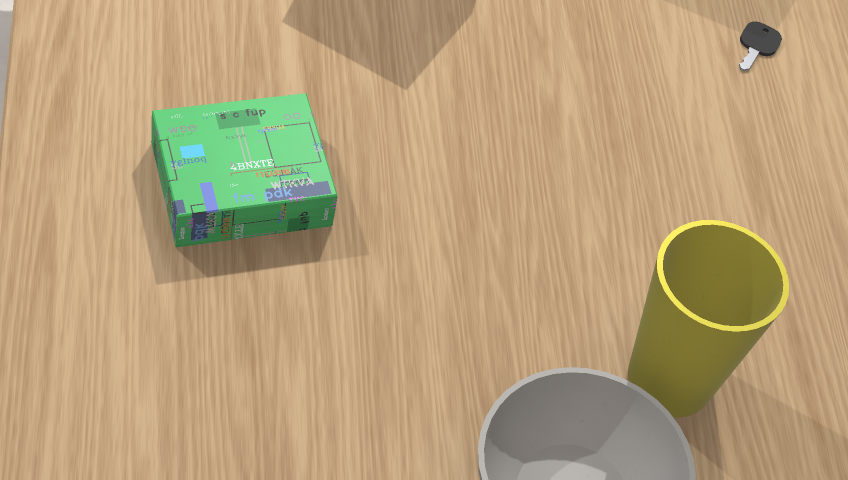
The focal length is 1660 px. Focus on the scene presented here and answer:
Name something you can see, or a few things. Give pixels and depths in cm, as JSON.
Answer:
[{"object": "box", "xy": [242, 169], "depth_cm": 89.6}, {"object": "key", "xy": [758, 42], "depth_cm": 104.9}]

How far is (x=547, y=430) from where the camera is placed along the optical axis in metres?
0.850

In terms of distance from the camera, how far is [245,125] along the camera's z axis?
914mm

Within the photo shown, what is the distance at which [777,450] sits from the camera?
87.4 cm

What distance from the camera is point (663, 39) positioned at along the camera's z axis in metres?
1.042

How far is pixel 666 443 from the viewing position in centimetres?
83.4

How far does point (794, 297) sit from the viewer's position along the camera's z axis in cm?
93.6

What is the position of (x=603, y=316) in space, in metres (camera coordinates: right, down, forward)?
(0.098, 0.042, 0.909)

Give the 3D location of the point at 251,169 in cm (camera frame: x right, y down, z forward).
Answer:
(-9.3, -3.8, 89.7)

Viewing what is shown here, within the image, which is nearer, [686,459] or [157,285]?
[686,459]

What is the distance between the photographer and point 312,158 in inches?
35.72

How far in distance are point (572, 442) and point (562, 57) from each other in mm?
274

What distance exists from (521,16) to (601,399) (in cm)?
29.1

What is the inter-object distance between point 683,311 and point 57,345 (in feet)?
1.040

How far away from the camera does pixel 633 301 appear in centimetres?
91.8

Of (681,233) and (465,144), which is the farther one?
(465,144)

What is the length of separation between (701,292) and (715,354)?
6.1cm
